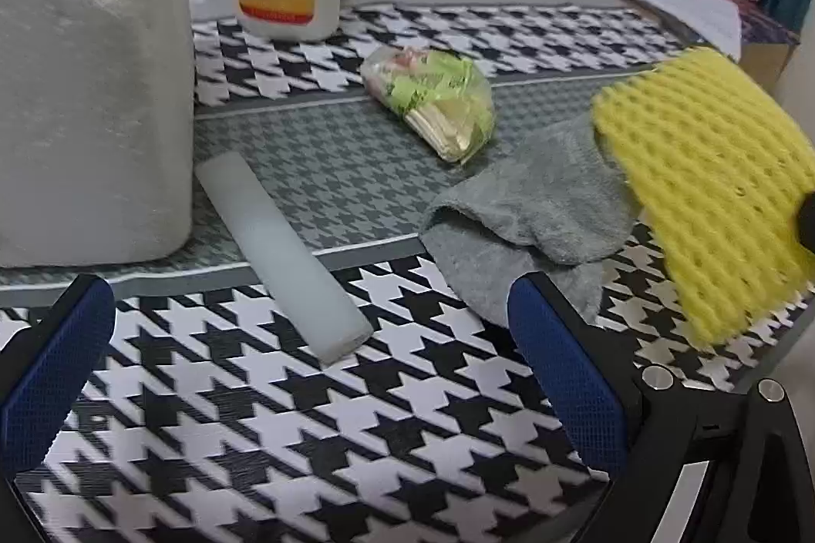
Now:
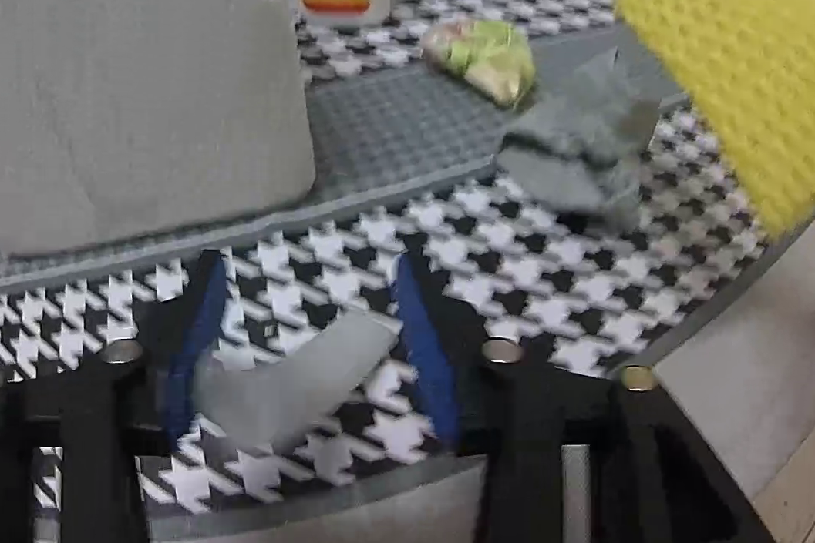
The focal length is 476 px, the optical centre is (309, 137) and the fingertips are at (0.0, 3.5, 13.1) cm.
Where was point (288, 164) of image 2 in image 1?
[149, 215]
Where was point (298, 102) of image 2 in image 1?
[161, 142]
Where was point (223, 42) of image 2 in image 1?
[59, 64]
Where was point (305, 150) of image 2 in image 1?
[174, 198]
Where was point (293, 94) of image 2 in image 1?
[153, 132]
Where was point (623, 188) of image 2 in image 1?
[581, 302]
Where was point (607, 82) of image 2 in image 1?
[580, 153]
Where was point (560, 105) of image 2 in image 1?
[517, 175]
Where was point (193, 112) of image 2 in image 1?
[30, 145]
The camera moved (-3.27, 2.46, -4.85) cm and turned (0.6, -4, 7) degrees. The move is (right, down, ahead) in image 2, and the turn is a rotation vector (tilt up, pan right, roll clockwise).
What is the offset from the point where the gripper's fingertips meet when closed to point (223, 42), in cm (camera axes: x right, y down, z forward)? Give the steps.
Same point in image 1: (59, 64)
Lens distortion: too large to triangulate
Depth ~ 17.3 cm
Right of the camera ~ -3.2 cm
Down from the camera ~ -3.6 cm
From the fingertips = (right, down, depth) - fingertips = (-3.2, -3.6, 17.3) - (0.0, 3.5, 13.1) = (-3.2, -7.1, 4.2) cm
Would closing now pinch that exact spot? no
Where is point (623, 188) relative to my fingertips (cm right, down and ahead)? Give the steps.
Same point in image 1: (581, 302)
Lens distortion: too large to triangulate
Depth ~ 17.4 cm
Right of the camera ~ 13.7 cm
Down from the camera ~ 2.2 cm
From the fingertips = (right, down, depth) - fingertips = (13.7, 2.2, 17.4) - (0.0, 3.5, 13.1) = (13.7, -1.3, 4.3) cm
Would closing now pinch that exact spot? no
